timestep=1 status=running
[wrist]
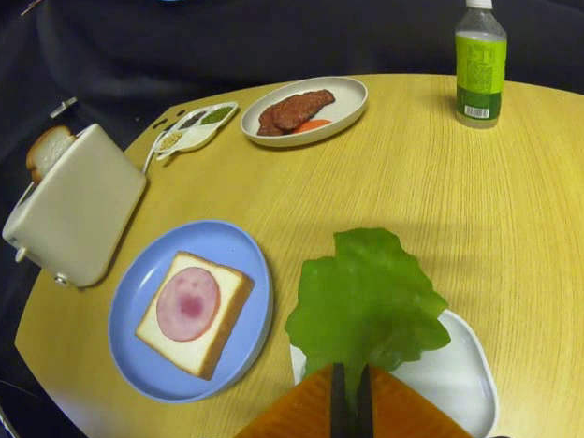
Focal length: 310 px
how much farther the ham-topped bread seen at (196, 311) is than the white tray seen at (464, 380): 89 millimeters
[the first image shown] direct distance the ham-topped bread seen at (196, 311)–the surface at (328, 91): 452 millimeters
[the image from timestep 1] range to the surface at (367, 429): 76 millimeters
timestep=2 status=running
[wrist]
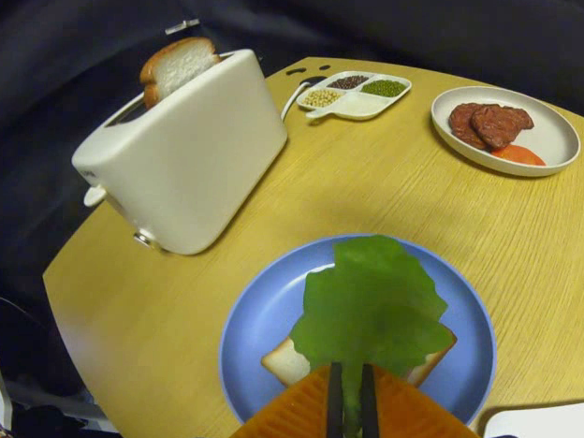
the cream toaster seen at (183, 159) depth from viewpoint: 258 millimeters
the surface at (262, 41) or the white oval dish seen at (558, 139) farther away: the surface at (262, 41)
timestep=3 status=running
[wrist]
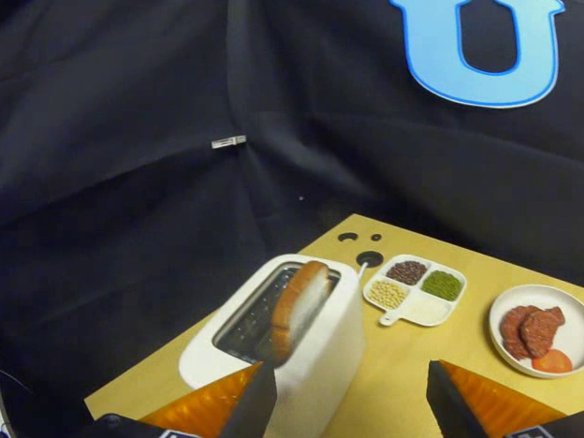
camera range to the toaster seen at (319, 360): 234 millimeters
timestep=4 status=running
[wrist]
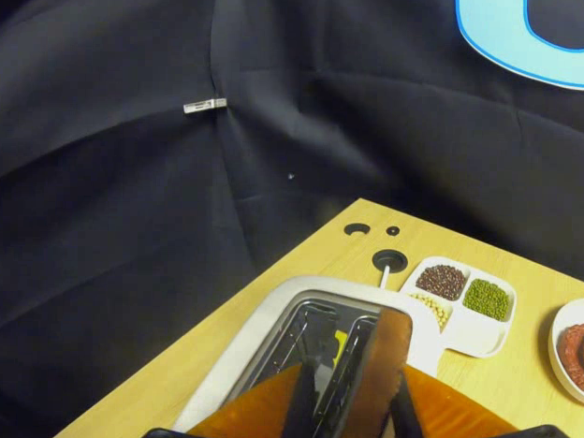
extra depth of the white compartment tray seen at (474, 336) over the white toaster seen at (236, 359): 127 millimeters
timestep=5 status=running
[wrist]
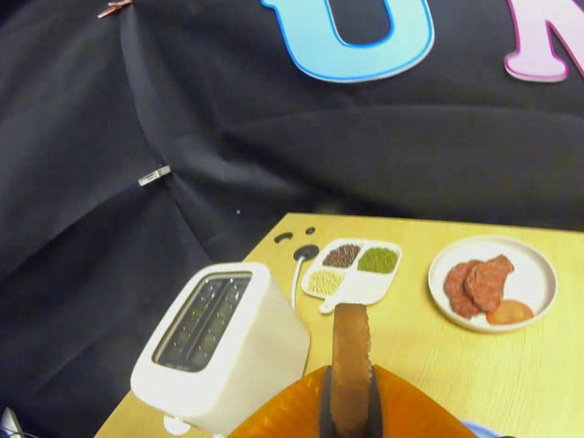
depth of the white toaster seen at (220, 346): 248 millimeters
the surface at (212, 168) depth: 865 millimeters
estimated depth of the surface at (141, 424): 337 millimeters
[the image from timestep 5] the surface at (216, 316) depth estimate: 293 millimeters
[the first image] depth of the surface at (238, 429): 197 millimeters
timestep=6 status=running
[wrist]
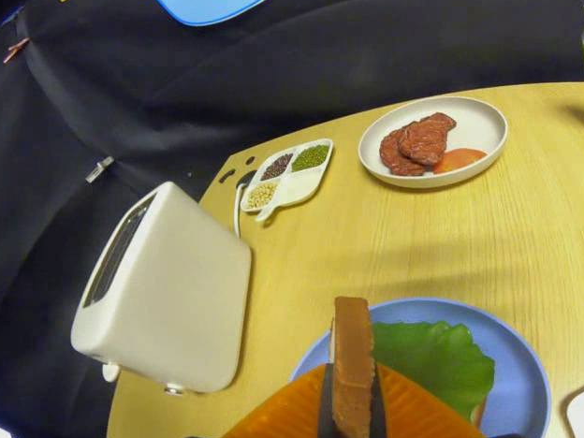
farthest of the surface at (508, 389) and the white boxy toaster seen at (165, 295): the white boxy toaster seen at (165, 295)
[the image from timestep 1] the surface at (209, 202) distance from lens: 399 millimeters
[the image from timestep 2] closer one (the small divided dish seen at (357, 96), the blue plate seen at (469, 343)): the blue plate
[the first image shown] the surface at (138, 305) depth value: 298 millimeters
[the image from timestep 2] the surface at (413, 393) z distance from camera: 97 millimeters
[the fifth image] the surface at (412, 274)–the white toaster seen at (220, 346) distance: 345 millimeters
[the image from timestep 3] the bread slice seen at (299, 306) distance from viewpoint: 236 millimeters
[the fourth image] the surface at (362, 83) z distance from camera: 516 millimeters
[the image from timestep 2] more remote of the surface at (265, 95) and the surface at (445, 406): the surface at (265, 95)
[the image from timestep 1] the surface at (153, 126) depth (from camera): 730 millimeters
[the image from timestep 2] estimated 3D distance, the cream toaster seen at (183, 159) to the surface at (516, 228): 313 millimeters
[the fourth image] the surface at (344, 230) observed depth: 527 millimeters
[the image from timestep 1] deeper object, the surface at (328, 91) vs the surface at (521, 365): the surface at (328, 91)
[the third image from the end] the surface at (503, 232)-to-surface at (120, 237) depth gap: 132 millimeters
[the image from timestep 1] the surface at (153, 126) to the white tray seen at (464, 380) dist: 862 millimeters
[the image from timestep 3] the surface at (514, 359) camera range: 285 millimeters
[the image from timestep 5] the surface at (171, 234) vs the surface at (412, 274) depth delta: 430 millimeters
